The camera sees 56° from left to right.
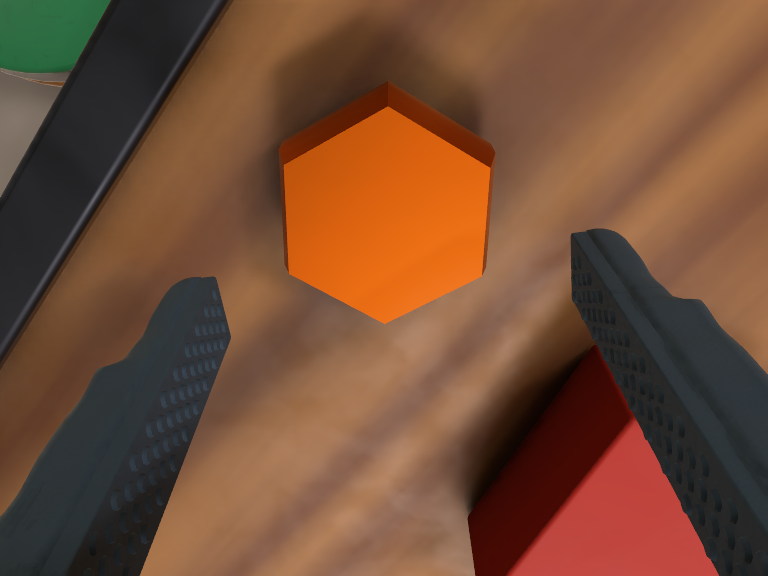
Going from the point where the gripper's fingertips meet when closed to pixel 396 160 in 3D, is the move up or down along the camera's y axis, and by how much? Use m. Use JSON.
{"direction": "up", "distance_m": 0.034}

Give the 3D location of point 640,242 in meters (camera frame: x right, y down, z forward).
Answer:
(0.084, -0.015, 0.236)

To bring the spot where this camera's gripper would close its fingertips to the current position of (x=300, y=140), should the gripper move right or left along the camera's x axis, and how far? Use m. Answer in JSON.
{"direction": "left", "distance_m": 0.026}

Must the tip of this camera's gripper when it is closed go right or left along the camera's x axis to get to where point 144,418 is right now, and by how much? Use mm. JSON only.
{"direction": "left", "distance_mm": 41}

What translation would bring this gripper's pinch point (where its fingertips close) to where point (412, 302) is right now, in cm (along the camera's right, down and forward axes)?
(0.6, 0.5, 4.4)

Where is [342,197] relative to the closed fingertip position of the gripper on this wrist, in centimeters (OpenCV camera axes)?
(-1.4, -2.4, 3.0)

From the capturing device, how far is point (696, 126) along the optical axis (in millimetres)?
219

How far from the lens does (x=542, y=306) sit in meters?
0.246

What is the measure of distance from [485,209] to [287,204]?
0.179ft

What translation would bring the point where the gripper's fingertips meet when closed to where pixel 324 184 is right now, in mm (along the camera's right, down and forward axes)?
(-19, -28, 28)

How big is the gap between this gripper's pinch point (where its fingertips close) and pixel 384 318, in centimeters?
4.7

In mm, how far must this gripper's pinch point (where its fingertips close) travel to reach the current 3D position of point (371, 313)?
46

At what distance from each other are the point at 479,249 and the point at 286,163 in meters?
0.059

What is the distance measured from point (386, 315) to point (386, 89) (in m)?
0.064

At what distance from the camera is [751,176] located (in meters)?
0.226

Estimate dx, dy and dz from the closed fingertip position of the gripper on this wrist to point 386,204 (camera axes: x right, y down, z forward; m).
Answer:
(-0.002, -0.023, 0.030)

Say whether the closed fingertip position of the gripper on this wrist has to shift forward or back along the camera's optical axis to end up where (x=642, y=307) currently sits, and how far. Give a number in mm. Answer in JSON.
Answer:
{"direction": "back", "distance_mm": 42}

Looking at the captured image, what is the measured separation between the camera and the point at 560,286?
0.796 ft

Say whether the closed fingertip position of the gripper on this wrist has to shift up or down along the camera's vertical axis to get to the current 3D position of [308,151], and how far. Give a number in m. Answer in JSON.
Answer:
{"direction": "up", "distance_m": 0.036}

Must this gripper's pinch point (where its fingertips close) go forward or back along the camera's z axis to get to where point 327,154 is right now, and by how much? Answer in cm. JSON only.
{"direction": "forward", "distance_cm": 2.4}
